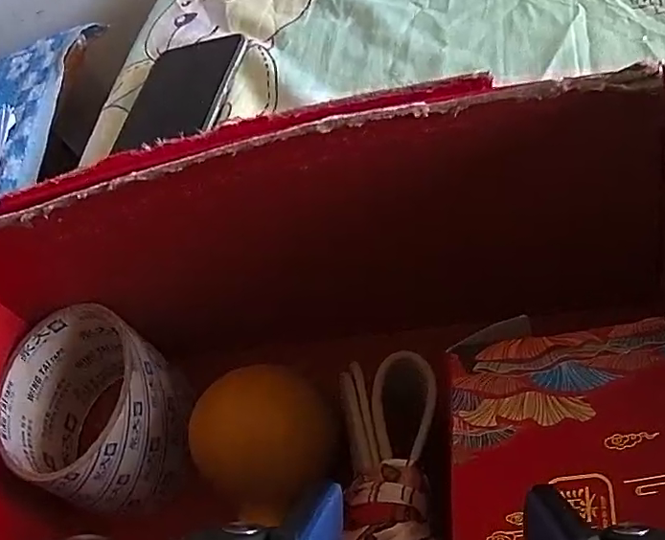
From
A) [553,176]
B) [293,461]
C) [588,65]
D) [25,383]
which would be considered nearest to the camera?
[553,176]

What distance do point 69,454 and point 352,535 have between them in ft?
0.569

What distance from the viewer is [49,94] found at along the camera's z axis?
0.575m

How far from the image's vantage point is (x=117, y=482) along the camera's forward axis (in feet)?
0.893

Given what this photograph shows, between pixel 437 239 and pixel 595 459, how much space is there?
3.61 inches

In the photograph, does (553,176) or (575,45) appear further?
(575,45)

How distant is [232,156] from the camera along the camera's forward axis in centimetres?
21.7

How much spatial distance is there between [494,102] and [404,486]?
12.0 centimetres

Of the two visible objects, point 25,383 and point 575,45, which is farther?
point 575,45

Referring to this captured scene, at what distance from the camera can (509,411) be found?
225 millimetres

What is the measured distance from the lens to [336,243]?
252mm

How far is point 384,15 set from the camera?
436mm

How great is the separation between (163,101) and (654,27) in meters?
0.304

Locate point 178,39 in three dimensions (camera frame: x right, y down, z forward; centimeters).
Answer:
(-11.8, -17.2, 51.0)

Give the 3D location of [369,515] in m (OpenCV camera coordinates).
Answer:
(0.011, 0.078, 0.219)

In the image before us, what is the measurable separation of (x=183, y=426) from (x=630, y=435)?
0.184m

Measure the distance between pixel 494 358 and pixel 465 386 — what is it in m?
0.014

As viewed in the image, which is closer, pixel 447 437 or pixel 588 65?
pixel 447 437

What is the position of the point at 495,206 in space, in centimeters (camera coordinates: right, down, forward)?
(5.3, -2.1, 22.8)

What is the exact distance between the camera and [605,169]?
0.206 meters

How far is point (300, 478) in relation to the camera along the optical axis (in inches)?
9.82

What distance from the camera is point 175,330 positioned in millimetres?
318

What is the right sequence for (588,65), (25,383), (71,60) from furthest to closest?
(71,60), (588,65), (25,383)
